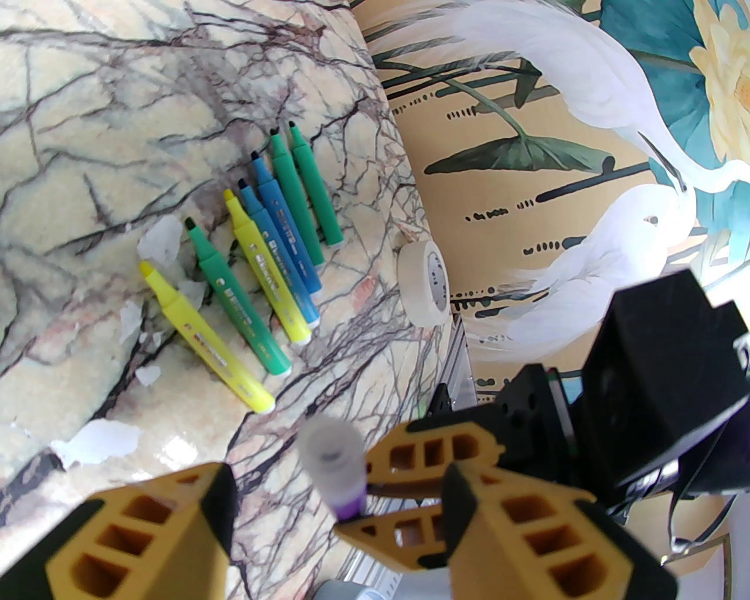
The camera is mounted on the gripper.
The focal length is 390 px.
<question>Give me the side offset to the dark green pen @ (287, 178), measured from the fingertips. (Unit: inches)</question>
<answer>For the dark green pen @ (287, 178): 1.0 inches left.</answer>
<question>Work out how far left or right the tape roll is from the claw. (Unit: inches)</question>
<answer>It comes to 4.8 inches right.</answer>
<question>how far is the teal pen @ (232, 299) off the gripper centerline, left or right, in inches?</question>
<answer>2.1 inches left, approximately.</answer>
